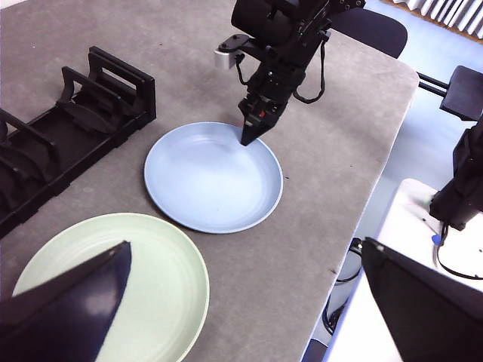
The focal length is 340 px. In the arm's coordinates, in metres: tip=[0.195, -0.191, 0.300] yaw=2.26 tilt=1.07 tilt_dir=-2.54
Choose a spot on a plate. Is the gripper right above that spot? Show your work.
Plate: pixel (216, 185)
Going straight down, the gripper lands: below the image
Error right in the image: about -0.005 m
Error up in the image: about 0.262 m
Image right, in the arm's axes = (cos(yaw), sin(yaw)) = (cos(2.26), sin(2.26)) = (-0.636, 0.772)
Image up, in the arm's axes = (-sin(yaw), cos(yaw)) = (-0.772, -0.636)
Move = error right * image right + error up * image up = -0.005 * (-0.636, 0.772) + 0.262 * (-0.772, -0.636) = (-0.199, -0.170) m
New position = tip + move = (0.195, -0.191) + (-0.199, -0.170) = (-0.004, -0.361) m
Length of the move = sqrt((-0.199)^2 + (-0.170)^2) = 0.262 m
Lined up (within 0.02 m)? 0.262 >= 0.02, so no
